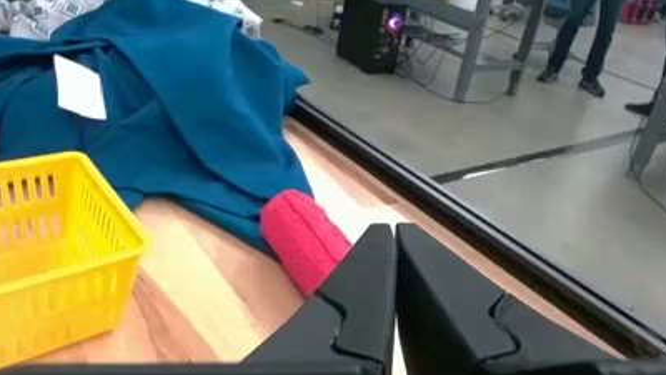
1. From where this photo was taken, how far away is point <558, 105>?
372.9 centimeters
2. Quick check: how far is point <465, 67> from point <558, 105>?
85.0 centimeters
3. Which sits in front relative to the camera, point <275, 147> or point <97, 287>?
Point <97, 287>
